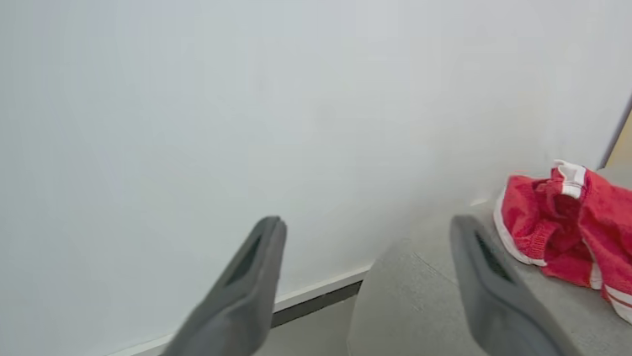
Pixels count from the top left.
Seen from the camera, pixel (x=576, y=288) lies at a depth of 44.3 cm.
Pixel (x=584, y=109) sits 119.2 cm from the camera.
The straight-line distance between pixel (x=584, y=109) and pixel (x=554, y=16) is 43.0 cm.
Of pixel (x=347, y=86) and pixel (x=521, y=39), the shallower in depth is pixel (x=347, y=86).
